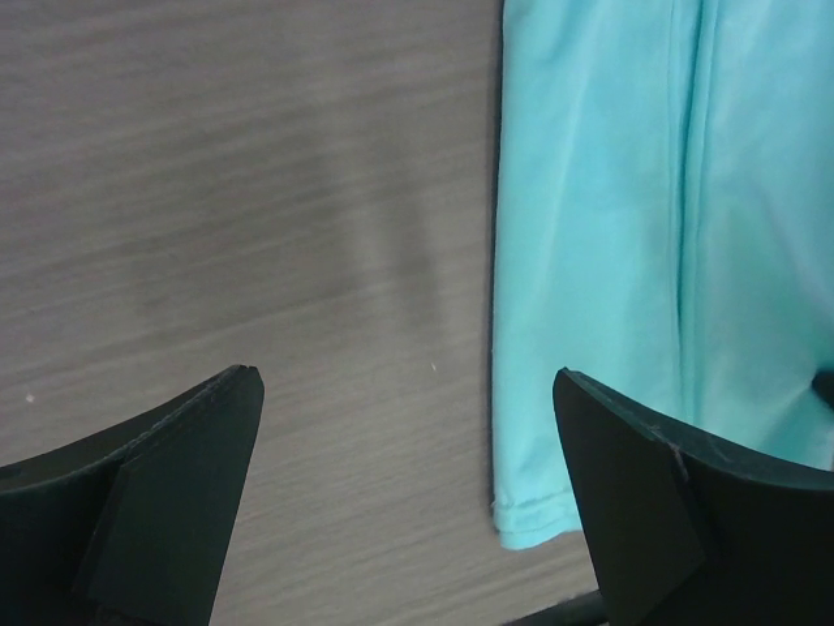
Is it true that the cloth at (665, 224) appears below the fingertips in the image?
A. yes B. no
B
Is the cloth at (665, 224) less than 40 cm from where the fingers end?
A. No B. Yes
B
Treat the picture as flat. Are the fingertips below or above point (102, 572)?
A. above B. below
A
